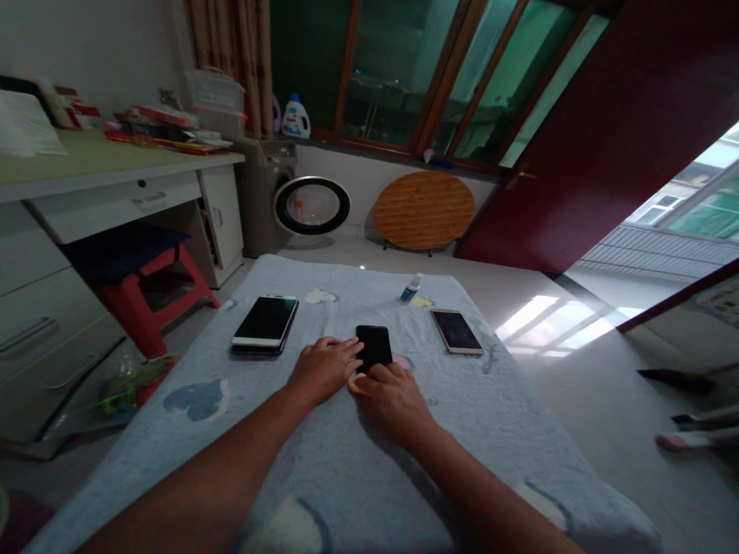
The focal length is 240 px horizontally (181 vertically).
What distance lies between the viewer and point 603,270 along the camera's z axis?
11.769 feet

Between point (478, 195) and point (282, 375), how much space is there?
83.34 inches

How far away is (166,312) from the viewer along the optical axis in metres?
0.868

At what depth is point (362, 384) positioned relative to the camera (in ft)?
1.157

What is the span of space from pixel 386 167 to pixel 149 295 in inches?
71.32

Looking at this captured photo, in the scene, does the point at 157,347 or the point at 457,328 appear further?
the point at 157,347

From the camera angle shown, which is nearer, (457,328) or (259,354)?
(259,354)

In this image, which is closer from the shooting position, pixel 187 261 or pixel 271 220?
pixel 187 261

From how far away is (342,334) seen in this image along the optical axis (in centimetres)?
47.0

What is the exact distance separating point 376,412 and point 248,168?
1.381 meters

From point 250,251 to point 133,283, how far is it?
2.523ft

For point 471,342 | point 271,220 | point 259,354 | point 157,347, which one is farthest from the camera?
point 271,220

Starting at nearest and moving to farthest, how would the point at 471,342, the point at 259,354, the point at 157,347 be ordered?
1. the point at 259,354
2. the point at 471,342
3. the point at 157,347

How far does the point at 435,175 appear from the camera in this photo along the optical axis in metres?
1.782

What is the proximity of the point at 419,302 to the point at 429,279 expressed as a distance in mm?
166

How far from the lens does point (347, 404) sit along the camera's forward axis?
35.1 cm

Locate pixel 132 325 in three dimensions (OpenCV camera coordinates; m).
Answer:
(-0.726, 0.199, 0.736)

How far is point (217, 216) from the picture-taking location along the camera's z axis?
3.207 ft

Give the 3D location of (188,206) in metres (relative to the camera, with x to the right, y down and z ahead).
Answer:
(-0.654, -0.340, 0.858)

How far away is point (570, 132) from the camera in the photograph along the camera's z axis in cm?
140.5

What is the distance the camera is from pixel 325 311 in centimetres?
52.0

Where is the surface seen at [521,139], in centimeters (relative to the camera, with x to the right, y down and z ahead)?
(107.3, -128.5, 165.2)

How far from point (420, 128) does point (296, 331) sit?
80.45 inches
